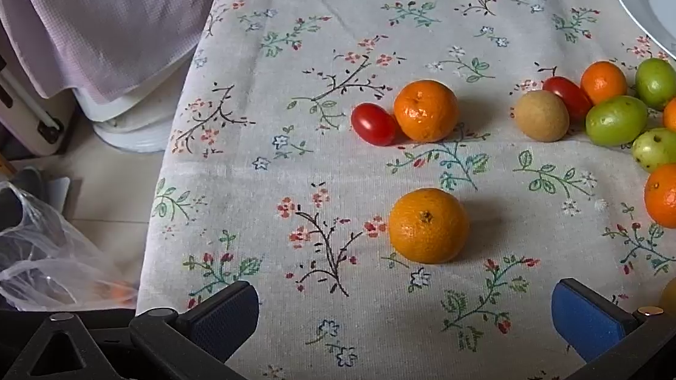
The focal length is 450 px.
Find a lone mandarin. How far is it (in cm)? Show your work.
Pixel: (428, 225)
Opposite edges: (387, 226), (469, 226)
Span in pixels = 469 - 387 = 82 px
Physical span ≈ 3.5 cm
Distance = focal length × physical span / span in pixels = 450 × 3.5 / 82 = 19.2 cm
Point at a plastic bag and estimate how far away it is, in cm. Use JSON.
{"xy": [35, 248], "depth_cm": 41.7}
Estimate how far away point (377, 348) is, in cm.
18.2
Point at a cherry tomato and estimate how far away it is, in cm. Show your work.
Pixel: (373, 124)
Opposite edges: (351, 113), (398, 136)
Span in pixels = √((398 - 351)² + (136 - 113)²) = 52 px
Physical span ≈ 2.8 cm
Distance = focal length × physical span / span in pixels = 450 × 2.8 / 52 = 24.2 cm
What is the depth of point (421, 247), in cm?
18.9
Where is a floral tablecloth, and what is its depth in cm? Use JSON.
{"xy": [345, 11], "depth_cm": 31.2}
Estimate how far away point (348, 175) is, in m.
0.232
